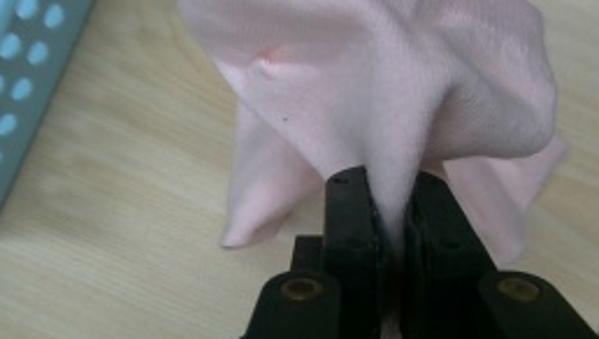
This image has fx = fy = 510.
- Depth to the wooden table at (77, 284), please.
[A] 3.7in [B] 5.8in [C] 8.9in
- C
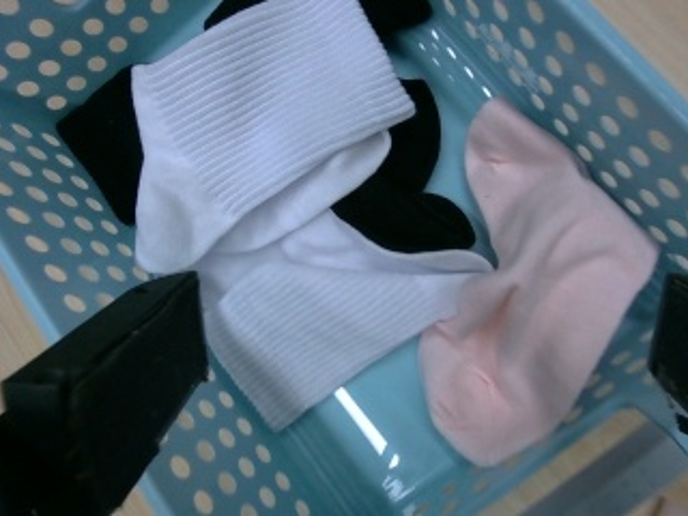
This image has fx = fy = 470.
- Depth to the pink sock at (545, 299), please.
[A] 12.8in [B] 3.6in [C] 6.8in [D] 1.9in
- C
